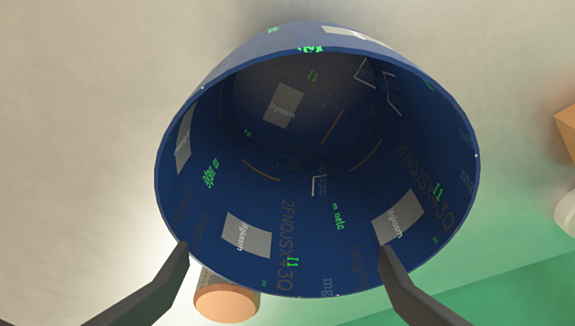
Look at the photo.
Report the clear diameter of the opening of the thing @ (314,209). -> Around 17.3 centimetres.
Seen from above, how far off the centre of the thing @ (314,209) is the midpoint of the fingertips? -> Around 2.0 centimetres.
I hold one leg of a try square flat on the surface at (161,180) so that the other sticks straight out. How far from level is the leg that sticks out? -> Around 1 degree.
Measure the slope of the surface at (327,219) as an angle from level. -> Around 84 degrees.
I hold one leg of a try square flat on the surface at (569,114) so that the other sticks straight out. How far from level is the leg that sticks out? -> Around 0 degrees.
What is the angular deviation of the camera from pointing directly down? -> Around 34 degrees.
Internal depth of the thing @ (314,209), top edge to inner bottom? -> Around 15.2 centimetres.
